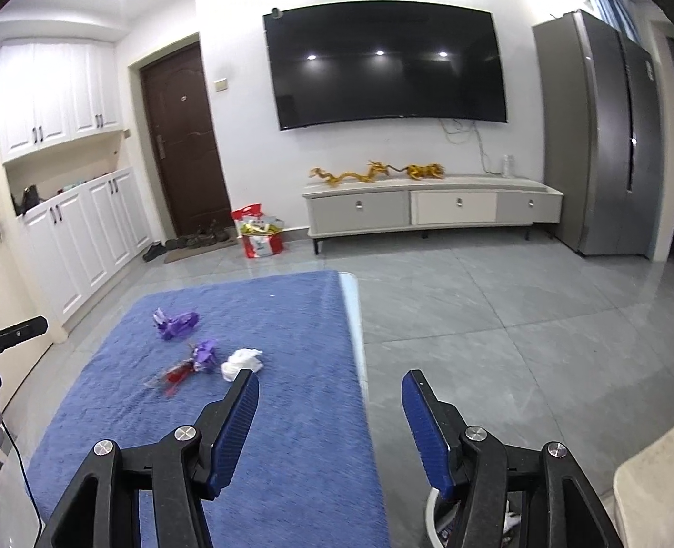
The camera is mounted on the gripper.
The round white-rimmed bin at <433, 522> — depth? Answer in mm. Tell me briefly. Looking through the camera, the round white-rimmed bin at <433, 522> is about 315 mm away.
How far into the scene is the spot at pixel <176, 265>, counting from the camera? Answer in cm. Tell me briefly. The distance from the camera to the spot at pixel <176, 265> is 218.0 cm.
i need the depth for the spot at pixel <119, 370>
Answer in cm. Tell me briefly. The range from the camera to the spot at pixel <119, 370> is 42.5 cm.
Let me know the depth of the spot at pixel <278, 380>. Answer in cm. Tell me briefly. From the viewpoint of this photo, the spot at pixel <278, 380> is 38.4 cm away.
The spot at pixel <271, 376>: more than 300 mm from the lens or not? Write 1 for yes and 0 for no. 1
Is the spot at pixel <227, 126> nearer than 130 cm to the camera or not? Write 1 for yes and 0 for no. 0
